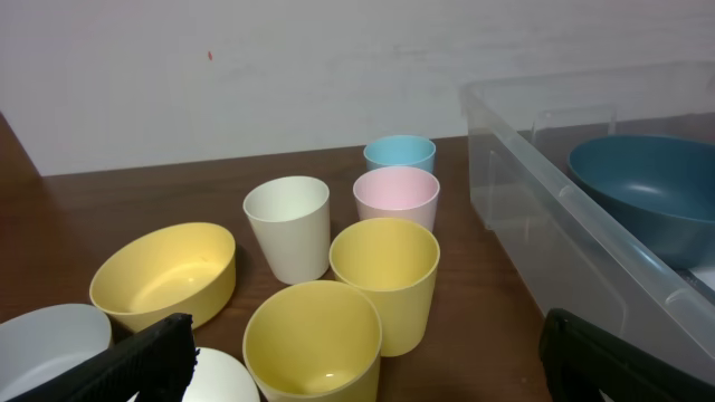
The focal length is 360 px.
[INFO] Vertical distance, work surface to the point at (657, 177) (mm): 33
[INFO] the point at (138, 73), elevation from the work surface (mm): 151
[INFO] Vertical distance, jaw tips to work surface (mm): 167
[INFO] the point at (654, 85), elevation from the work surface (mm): 115
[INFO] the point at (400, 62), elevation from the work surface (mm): 126
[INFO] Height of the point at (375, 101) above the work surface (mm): 71
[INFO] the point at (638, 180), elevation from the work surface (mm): 26
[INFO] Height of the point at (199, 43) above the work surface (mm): 184
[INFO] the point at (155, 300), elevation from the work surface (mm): 0
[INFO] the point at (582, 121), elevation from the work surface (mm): 81
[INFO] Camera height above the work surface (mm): 246
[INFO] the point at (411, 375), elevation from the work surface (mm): 0
